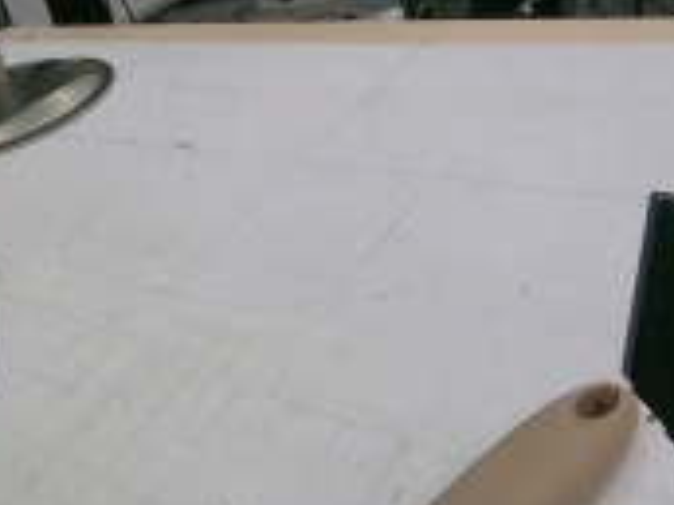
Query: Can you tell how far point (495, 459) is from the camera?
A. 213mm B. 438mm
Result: A. 213mm
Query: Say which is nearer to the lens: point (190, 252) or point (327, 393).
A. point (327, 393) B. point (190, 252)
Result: A. point (327, 393)
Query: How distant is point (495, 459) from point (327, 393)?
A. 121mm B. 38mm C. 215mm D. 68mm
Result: D. 68mm
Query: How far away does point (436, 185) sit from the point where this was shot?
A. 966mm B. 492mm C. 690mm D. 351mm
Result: D. 351mm
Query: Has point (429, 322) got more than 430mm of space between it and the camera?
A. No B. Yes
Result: A. No
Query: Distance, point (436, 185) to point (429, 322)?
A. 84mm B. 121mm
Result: A. 84mm
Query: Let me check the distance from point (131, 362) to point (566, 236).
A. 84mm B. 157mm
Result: B. 157mm
